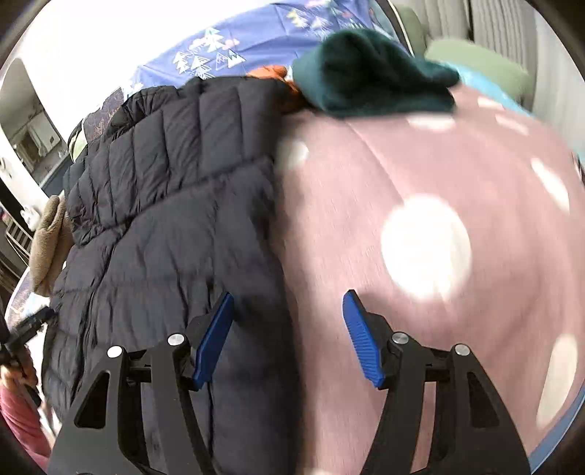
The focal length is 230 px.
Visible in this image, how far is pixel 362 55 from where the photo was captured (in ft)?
0.682

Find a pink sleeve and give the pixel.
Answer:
[18, 413]

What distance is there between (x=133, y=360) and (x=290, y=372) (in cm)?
8.6

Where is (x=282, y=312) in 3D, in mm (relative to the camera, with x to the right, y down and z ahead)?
(-4, 44, 133)

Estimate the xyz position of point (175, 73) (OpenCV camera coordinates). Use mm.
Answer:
(-566, -832, 802)

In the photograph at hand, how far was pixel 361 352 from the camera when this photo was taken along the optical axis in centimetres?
8.1

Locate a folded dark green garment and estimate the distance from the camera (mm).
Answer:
(369, 73), 229 mm

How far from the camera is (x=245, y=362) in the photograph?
114 mm

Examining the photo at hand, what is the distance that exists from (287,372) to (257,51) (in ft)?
3.706

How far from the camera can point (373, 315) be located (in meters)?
0.091

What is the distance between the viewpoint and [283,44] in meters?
0.728

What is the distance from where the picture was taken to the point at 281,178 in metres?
0.216

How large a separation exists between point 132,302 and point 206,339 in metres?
0.137

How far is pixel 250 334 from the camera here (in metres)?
0.124

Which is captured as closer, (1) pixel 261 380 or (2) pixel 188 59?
(1) pixel 261 380

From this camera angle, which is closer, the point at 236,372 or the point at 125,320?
the point at 236,372

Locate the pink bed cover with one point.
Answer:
[438, 182]

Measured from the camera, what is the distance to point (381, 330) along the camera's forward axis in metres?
0.081

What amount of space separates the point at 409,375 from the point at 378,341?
0.82 inches
